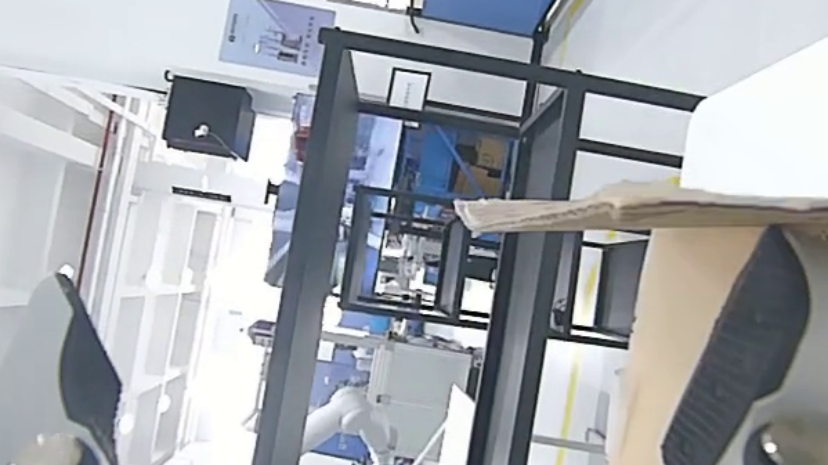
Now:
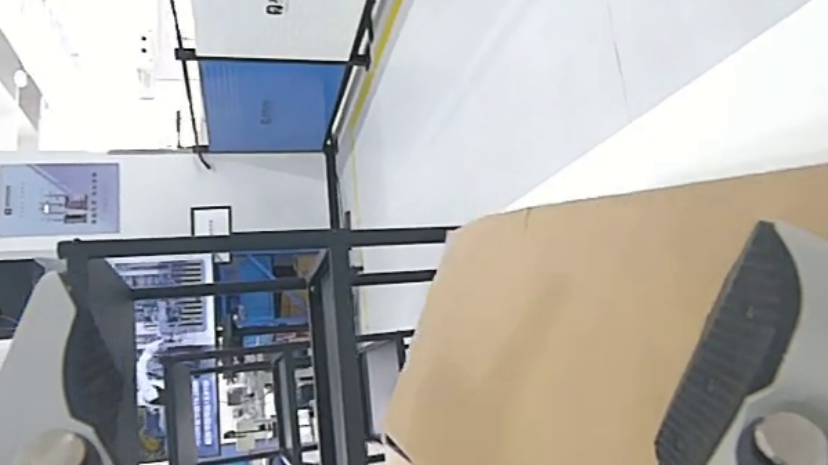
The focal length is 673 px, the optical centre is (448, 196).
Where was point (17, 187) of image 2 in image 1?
[242, 17]
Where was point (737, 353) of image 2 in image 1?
on the gripper
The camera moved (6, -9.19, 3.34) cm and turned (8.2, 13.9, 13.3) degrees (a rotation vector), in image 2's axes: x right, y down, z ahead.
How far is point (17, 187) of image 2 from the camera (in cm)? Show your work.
Match in image 1: (242, 17)
Lens distortion: too large to triangulate
Depth by eye ~ 393.3 cm
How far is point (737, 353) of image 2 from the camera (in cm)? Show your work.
Match in image 1: it moves with the camera, so can't triangulate
Depth by eye ~ 8.9 cm
